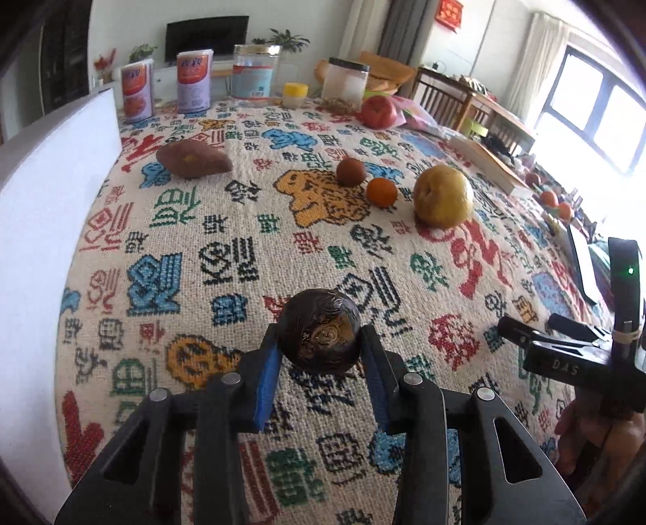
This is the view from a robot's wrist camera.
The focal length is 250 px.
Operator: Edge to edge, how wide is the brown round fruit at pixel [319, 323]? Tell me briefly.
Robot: 3.5 centimetres, roughly.
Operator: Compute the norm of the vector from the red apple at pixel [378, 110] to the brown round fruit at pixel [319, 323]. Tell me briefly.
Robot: ~41.5 centimetres
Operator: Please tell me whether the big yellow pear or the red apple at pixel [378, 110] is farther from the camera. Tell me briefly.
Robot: The red apple, it's more distant.
